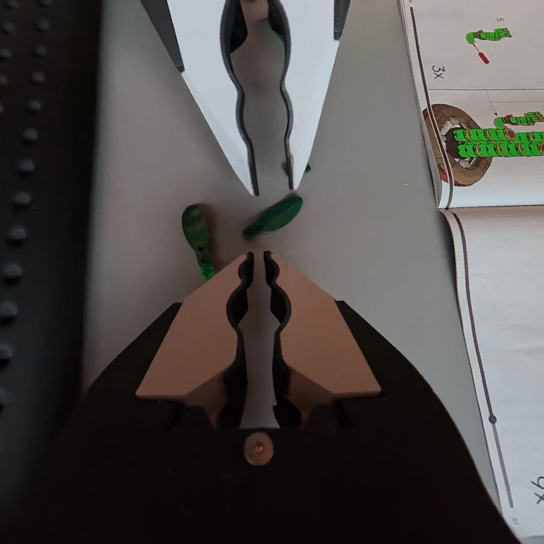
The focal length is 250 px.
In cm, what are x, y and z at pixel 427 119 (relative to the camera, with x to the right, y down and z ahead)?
(11.6, -11.4, 19.3)

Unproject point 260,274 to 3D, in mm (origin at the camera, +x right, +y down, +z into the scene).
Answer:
(-8, 2, 163)

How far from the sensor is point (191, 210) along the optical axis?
161mm

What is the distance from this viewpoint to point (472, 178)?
179 mm

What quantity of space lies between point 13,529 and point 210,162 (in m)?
0.220

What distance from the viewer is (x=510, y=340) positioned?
0.533 ft

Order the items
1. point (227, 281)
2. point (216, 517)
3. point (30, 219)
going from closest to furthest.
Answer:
point (216, 517) < point (227, 281) < point (30, 219)

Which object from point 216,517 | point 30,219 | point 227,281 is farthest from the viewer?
point 30,219

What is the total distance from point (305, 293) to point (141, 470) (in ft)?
0.239

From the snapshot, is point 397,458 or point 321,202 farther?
point 321,202

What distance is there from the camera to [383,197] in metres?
0.180

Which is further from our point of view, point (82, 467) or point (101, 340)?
point (101, 340)

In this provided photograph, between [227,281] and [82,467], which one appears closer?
[82,467]

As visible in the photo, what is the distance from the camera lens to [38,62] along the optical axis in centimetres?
16.0

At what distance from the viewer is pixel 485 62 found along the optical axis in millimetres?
210

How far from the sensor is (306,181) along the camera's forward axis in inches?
7.04

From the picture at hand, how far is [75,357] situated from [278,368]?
135mm

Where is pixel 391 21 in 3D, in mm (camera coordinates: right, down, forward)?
(98, -208, 215)

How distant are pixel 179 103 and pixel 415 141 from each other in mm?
179

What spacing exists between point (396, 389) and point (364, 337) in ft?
0.060

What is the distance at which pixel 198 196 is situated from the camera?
0.561ft

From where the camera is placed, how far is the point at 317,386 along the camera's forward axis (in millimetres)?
66

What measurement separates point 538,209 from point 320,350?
0.212 meters
